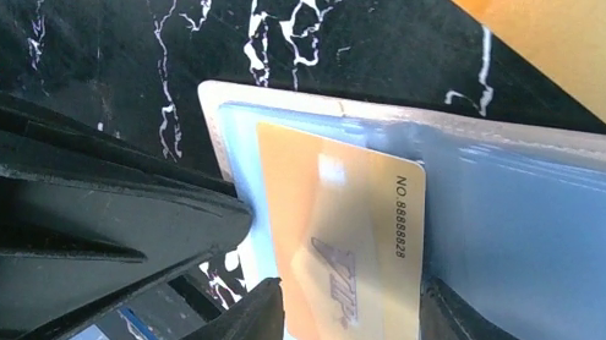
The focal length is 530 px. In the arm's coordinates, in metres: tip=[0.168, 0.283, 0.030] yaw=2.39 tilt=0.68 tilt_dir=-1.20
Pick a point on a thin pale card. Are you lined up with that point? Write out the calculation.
Thin pale card: at (343, 188)
Going straight down, the gripper lands at: (368, 269)
Gap right in the picture ≈ -0.009 m
Gap up in the picture ≈ 0.024 m
Picture right, in the arm's axes = (cos(yaw), sin(yaw)) = (cos(2.39), sin(2.39)) = (-0.731, 0.683)
Picture up, in the arm's axes = (-sin(yaw), cos(yaw)) = (-0.683, -0.731)
Move = gap right · picture right + gap up · picture up = -0.009 · (-0.731, 0.683) + 0.024 · (-0.683, -0.731) = (-0.010, -0.024) m
Target = tip + move = (0.168, 0.283) + (-0.010, -0.024) = (0.158, 0.259) m
Length of the move = √((-0.010)² + (-0.024)²) = 0.026 m
Lined up (within 0.02 m)? 0.026 ≥ 0.02, so no
